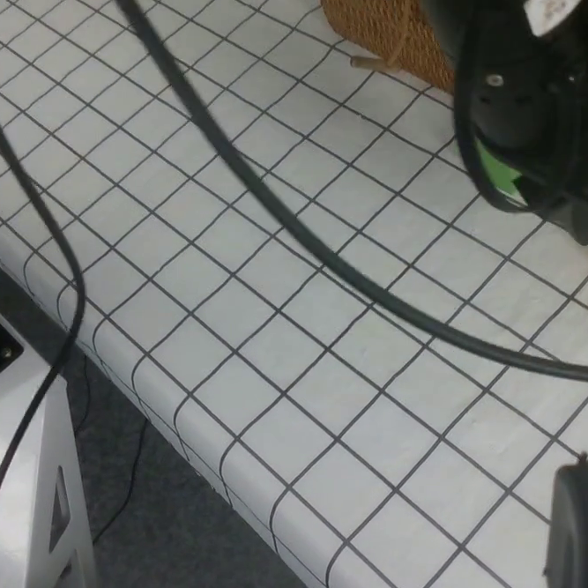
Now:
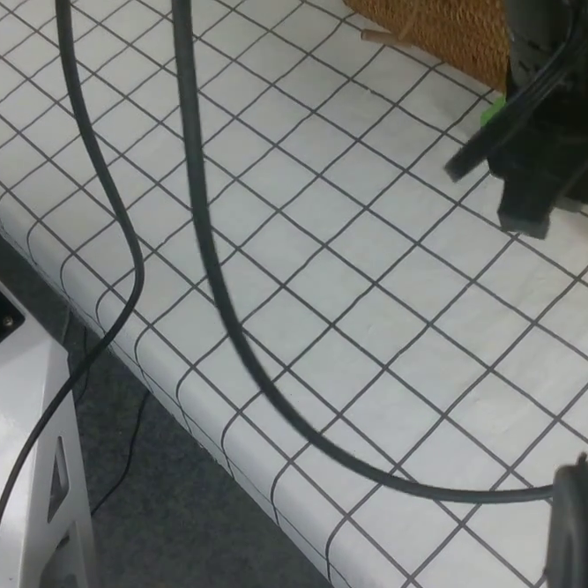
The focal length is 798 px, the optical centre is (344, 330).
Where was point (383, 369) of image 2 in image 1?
[380, 392]
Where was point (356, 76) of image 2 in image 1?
[347, 101]
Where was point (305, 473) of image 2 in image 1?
[304, 499]
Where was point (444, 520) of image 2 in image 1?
[444, 543]
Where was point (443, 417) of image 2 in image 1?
[441, 439]
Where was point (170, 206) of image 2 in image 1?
[165, 234]
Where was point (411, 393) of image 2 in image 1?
[408, 416]
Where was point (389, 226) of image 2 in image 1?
[382, 249]
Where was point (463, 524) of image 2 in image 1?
[462, 547]
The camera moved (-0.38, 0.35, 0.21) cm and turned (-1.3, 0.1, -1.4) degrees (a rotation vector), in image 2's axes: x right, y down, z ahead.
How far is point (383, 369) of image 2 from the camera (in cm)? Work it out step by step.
Same point in image 1: (380, 392)
Lens distortion: small
With the camera's turn undone = (380, 392) rotated by (1.3, -0.1, 1.4) degrees = (377, 375)
Parallax in x = 377 - 383 = -6 px, too small to triangulate
Depth ~ 48.4 cm
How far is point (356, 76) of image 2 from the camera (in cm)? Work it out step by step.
Same point in image 1: (347, 101)
Lens distortion: small
With the camera's turn undone = (347, 101) rotated by (1.3, -0.1, 1.4) degrees = (351, 81)
Parallax in x = 351 - 356 = -5 px, too small to triangulate
Depth ~ 61.2 cm
